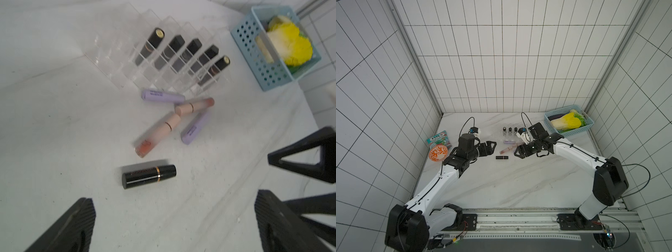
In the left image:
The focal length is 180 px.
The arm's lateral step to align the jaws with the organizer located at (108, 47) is 3.7 in to the left.
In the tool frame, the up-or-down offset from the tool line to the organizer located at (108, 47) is 0.8 in up.
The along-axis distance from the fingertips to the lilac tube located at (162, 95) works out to 9.1 in.
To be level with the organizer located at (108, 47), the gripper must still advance 10.1 in.
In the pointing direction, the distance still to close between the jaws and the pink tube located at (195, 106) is 9.7 in.
